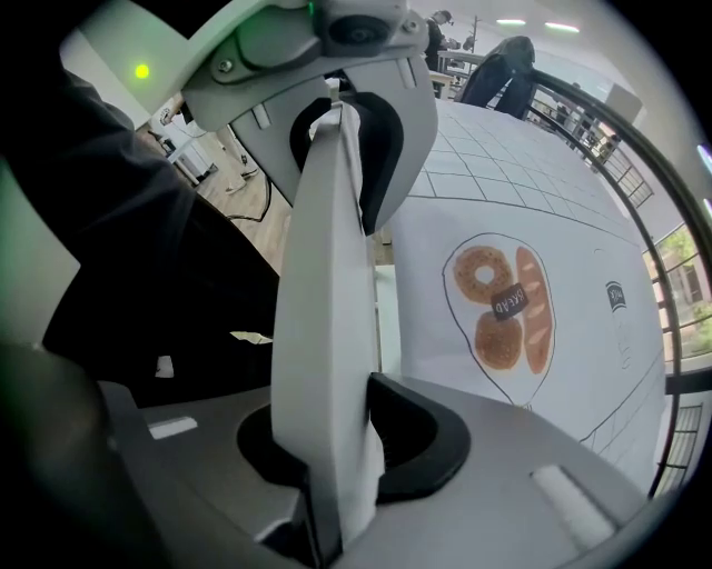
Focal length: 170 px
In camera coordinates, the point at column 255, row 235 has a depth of 47.3 in.
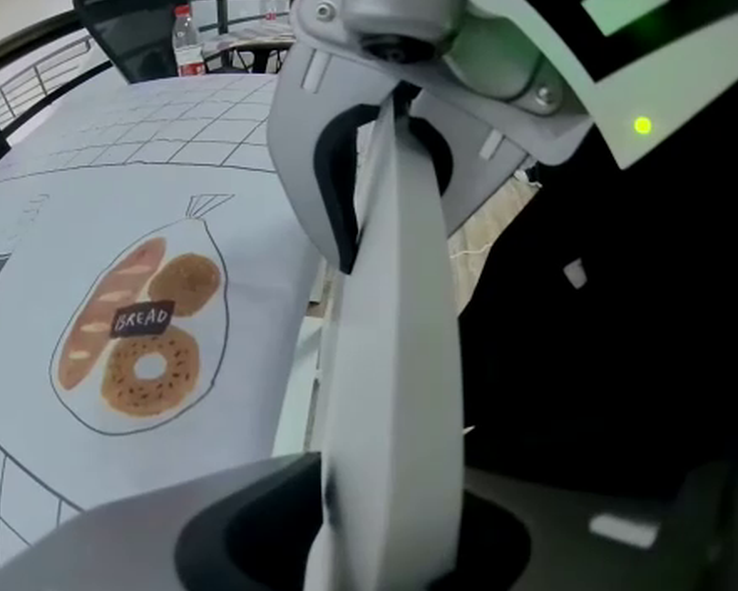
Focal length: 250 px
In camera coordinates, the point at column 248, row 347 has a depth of 5.3 in.
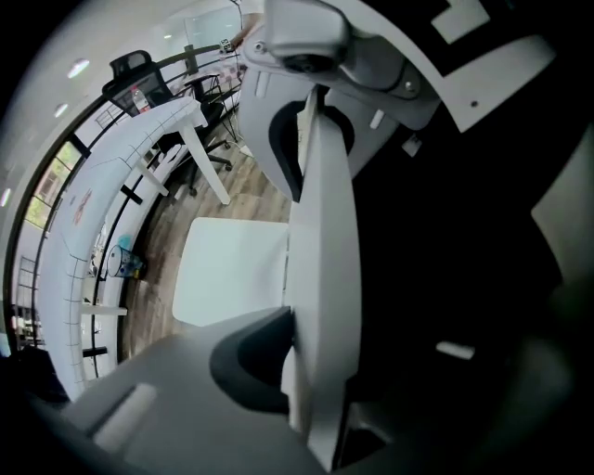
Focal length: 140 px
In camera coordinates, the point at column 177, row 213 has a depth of 36.4 in.
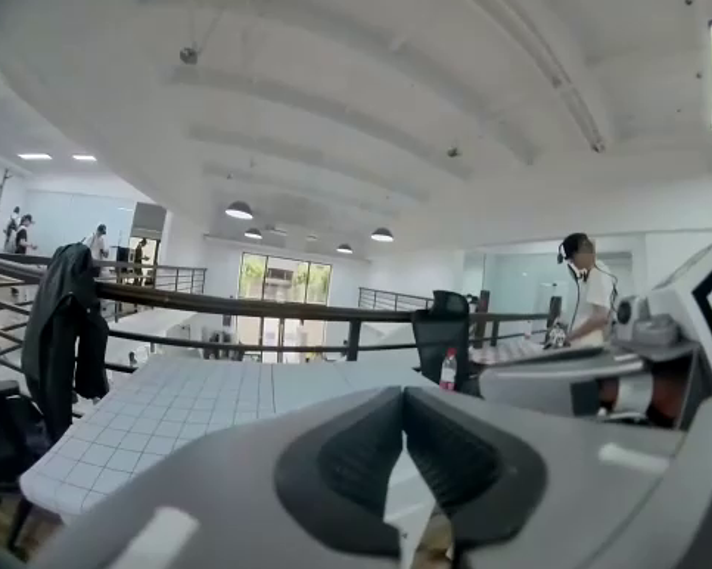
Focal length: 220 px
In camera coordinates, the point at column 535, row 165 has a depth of 104.2 in.
